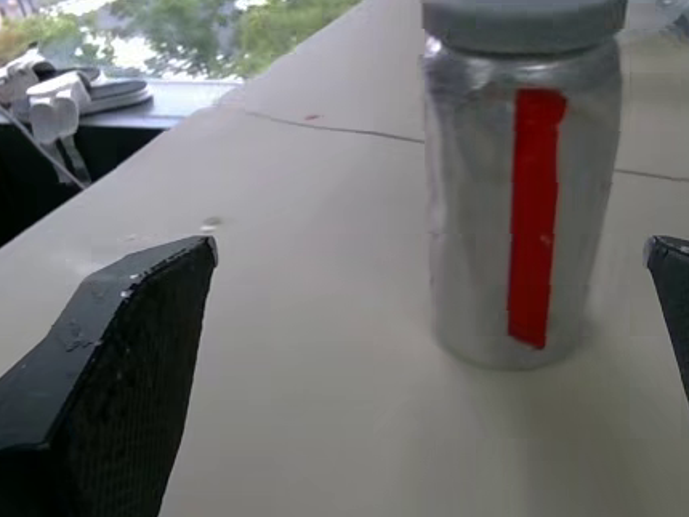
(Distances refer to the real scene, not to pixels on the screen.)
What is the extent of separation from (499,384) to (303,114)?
0.187m

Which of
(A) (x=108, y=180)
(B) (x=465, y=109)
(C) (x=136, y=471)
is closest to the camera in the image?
(C) (x=136, y=471)

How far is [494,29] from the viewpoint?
127 mm

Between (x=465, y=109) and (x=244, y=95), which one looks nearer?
(x=465, y=109)

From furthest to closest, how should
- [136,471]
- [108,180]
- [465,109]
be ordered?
[108,180] > [465,109] > [136,471]

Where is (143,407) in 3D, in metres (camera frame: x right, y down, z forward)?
(-0.022, 0.017, 0.073)

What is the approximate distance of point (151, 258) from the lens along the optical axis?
8.7 cm

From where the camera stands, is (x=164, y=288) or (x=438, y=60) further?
(x=438, y=60)

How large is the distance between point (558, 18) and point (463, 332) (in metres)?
0.081

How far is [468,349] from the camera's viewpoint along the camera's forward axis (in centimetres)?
16.3

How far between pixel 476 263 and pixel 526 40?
5.7cm

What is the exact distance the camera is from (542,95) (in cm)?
12.9

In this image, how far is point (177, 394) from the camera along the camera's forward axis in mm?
82

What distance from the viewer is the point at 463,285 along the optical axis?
16.4 centimetres

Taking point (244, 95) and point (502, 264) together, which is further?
point (244, 95)

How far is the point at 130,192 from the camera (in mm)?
258

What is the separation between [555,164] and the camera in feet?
0.453

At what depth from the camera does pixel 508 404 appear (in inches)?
5.95

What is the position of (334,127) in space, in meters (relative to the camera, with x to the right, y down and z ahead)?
(-0.005, -0.060, 0.286)

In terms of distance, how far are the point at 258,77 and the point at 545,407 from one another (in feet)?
0.869

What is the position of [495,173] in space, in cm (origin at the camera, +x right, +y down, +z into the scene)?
(3.5, -2.0, 14.3)
